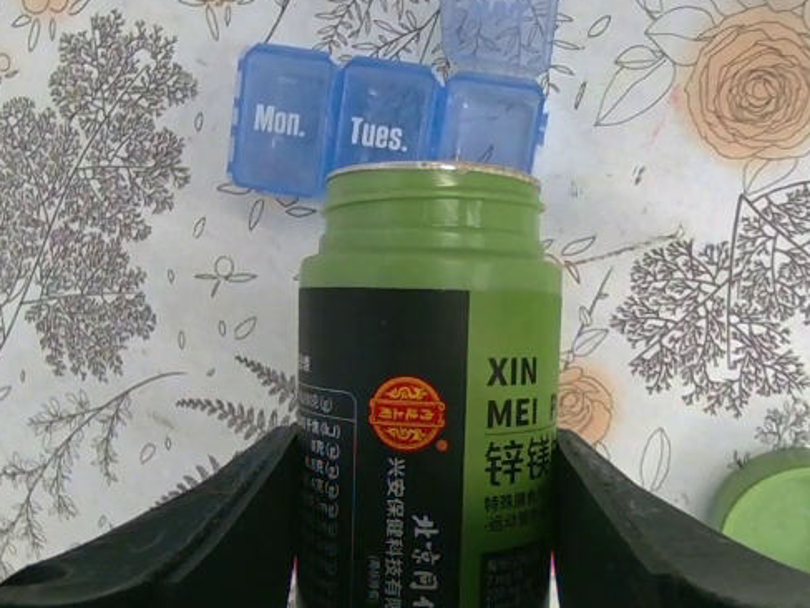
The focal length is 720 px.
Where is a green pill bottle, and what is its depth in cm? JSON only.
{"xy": [429, 279], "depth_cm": 11.2}
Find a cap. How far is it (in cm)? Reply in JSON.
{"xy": [800, 505], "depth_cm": 21.0}
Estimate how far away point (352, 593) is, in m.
0.117
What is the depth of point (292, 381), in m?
0.235
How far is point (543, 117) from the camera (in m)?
0.202
